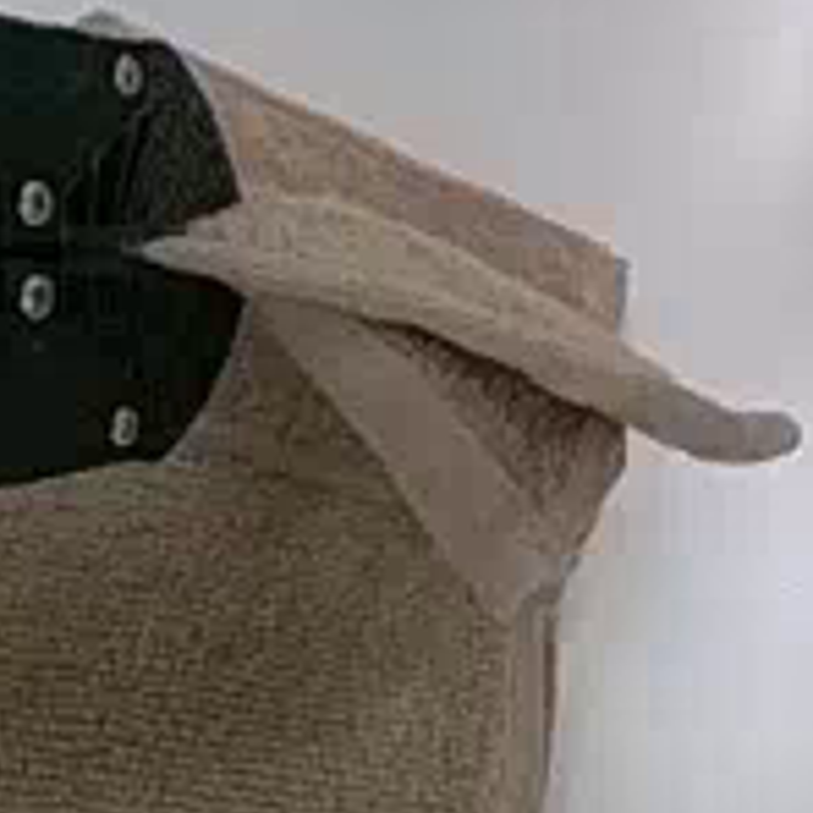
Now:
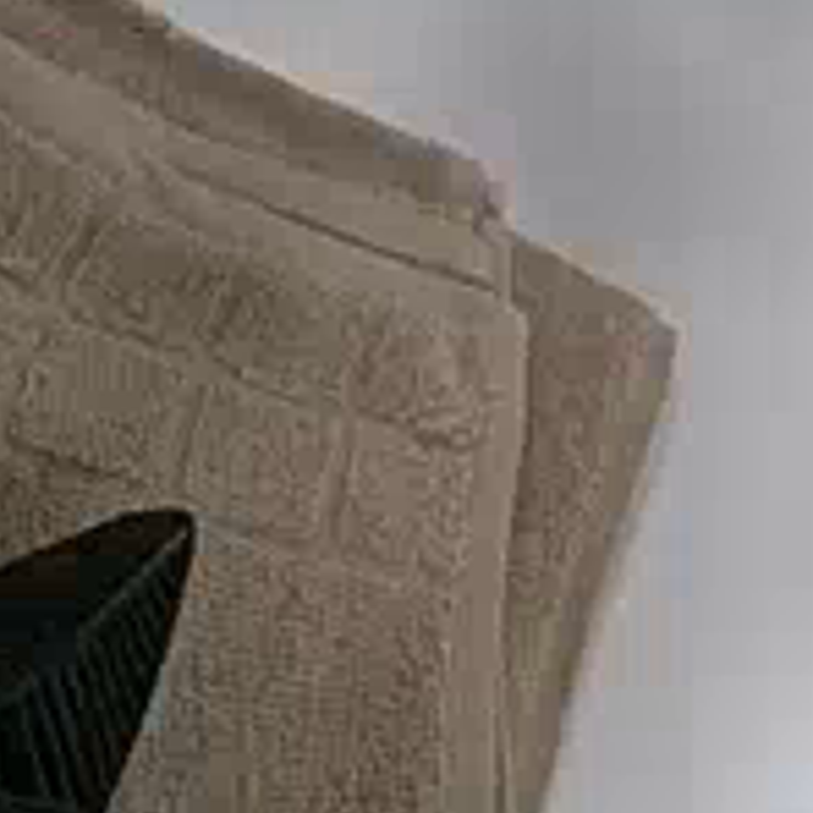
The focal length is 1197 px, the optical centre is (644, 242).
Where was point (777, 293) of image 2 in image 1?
out of view
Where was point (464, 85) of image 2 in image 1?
out of view
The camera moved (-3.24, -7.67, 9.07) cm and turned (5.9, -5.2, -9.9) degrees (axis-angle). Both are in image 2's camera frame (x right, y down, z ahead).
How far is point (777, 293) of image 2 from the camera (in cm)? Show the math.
In image 1: out of view, so can't triangulate
Depth ~ 40.5 cm
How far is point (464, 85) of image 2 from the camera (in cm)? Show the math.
In image 1: out of view, so can't triangulate
Depth ~ 37.3 cm
